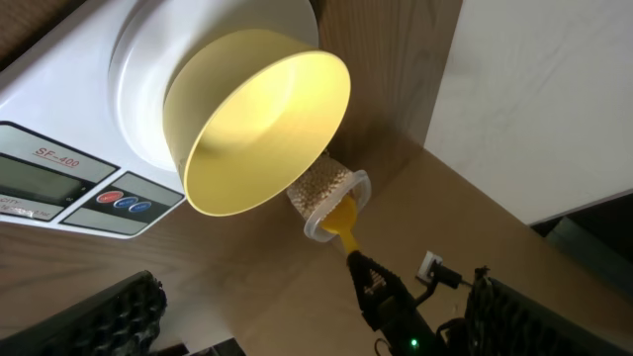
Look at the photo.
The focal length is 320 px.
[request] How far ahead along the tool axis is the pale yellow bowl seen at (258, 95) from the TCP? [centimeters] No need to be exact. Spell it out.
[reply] fifteen centimetres
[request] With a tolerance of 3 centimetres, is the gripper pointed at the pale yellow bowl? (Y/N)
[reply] N
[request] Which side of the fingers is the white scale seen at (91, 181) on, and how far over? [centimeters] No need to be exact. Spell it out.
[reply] left: fourteen centimetres
